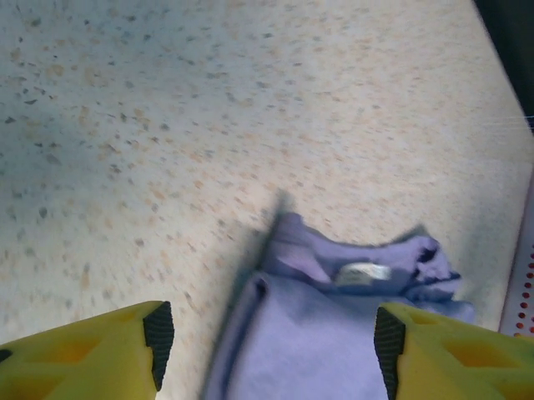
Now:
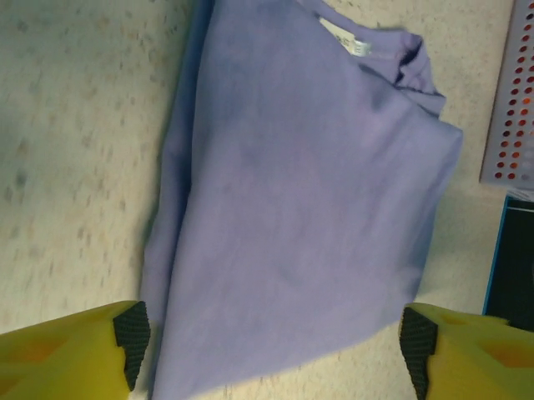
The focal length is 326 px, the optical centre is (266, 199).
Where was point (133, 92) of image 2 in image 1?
[200, 388]
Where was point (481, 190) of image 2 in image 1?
hidden
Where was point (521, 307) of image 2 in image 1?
out of view
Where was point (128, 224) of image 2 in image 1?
out of view
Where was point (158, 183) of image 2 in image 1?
out of view
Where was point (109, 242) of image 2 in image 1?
out of view
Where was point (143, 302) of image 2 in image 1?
on the gripper
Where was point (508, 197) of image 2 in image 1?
hidden
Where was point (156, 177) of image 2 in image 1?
out of view
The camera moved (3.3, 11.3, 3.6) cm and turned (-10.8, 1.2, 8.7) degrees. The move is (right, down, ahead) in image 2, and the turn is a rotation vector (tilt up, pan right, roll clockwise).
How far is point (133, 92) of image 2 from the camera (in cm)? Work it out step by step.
Match in image 1: (200, 388)
Lens distortion: small
With the camera's turn undone = (200, 388) rotated by (10.8, -1.2, -8.7) degrees = (221, 321)
Disparity in y = 321 - 92 = 229 px
Pixels from centre = 321 - 199 = 122 px
Depth = (focal length × move down - pixels from centre × move ahead) / disparity = (326 × 11.3 - 122 × 3.6) / 229 = (3683.8 - 439.2) / 229 = 3244.6 / 229 = 14.2 cm
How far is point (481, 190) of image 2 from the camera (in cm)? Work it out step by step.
Match in image 1: hidden, so can't triangulate
Depth ≈ 48.7 cm
